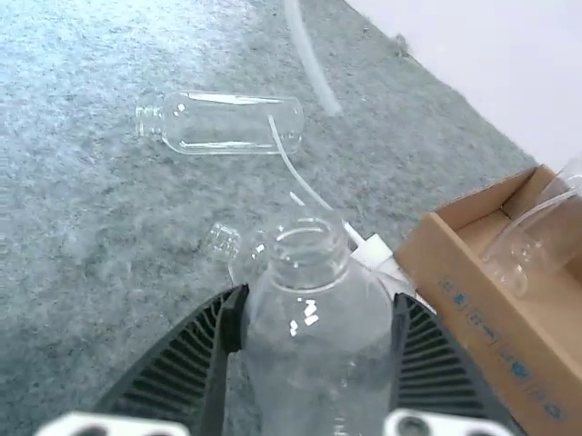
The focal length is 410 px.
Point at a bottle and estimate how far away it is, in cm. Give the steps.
Location: (195, 122)
Endpoints: (135, 122), (303, 122)
Apparent size = 303 - 135 = 168 px
Actual size ≈ 13.3 cm
Depth = focal length × actual size / apparent size = 410 × 13.3 / 168 = 32.5 cm
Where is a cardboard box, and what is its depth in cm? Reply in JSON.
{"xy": [524, 341], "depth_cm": 20.3}
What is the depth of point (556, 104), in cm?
40.7
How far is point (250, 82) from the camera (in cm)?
36.8
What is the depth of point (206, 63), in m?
0.368
